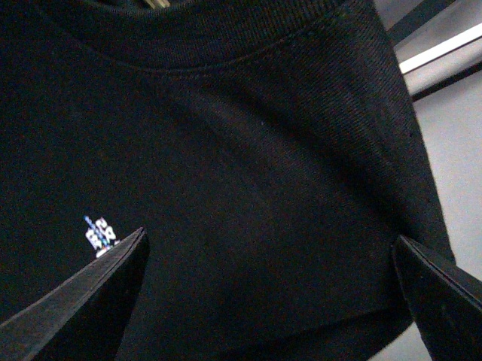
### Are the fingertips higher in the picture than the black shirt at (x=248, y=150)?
no

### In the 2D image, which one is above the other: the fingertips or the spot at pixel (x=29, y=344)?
the fingertips

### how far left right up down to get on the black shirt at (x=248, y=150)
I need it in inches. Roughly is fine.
0 inches to the left and 1 inch up

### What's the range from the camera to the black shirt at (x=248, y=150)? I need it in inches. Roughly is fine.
4 inches

